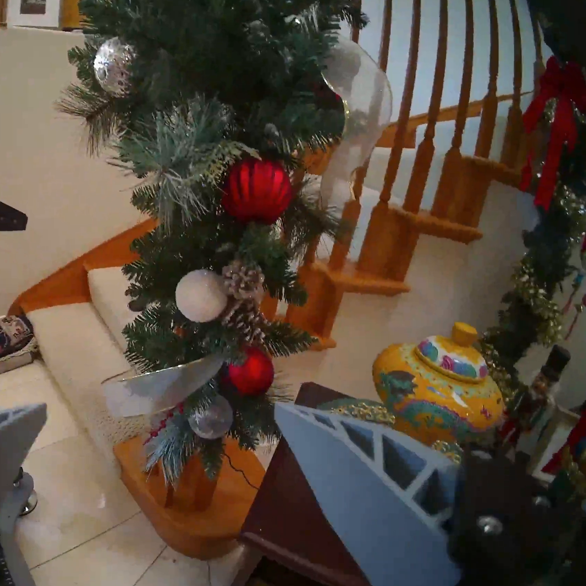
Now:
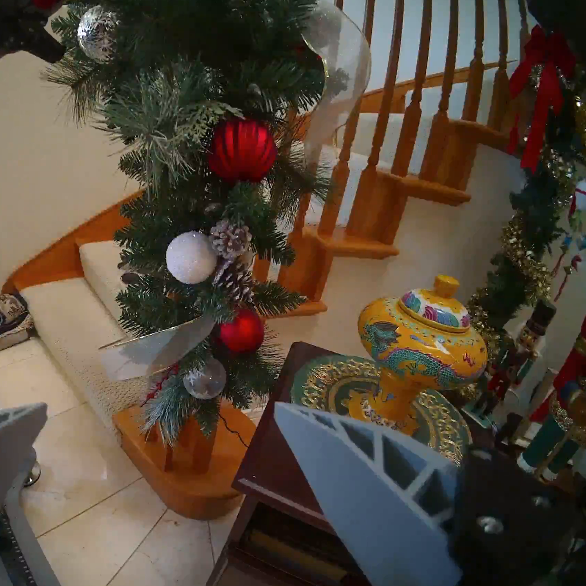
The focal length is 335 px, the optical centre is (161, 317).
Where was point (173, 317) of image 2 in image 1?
[180, 354]
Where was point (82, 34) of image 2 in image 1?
[99, 66]
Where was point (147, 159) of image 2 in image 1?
[160, 196]
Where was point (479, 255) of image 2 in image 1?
[490, 293]
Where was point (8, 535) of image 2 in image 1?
[1, 566]
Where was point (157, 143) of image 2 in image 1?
[171, 182]
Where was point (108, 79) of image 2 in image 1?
[122, 112]
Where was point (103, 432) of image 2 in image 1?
[103, 462]
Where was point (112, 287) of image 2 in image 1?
[119, 315]
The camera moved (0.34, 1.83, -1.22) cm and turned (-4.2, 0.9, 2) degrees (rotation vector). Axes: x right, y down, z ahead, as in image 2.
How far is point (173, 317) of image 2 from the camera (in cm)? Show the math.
In image 1: (180, 354)
Lens distortion: small
With the camera's turn undone = (180, 354) rotated by (4.2, -0.9, -2) degrees = (175, 329)
Shift in y = 329 - 317 = 12 px
Pixels from centre = 329 - 317 = 12 px
Depth = (focal length × move down - pixels from centre × move ahead) / shift = (335 × 1.83 - 12 × (-1.22)) / 12 = (613.05 - (-14.64)) / 12 = 627.69 / 12 = 52.3 cm
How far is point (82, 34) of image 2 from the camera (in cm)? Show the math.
In image 1: (99, 66)
Lens distortion: too large to triangulate
Estimated depth ≈ 38.0 cm
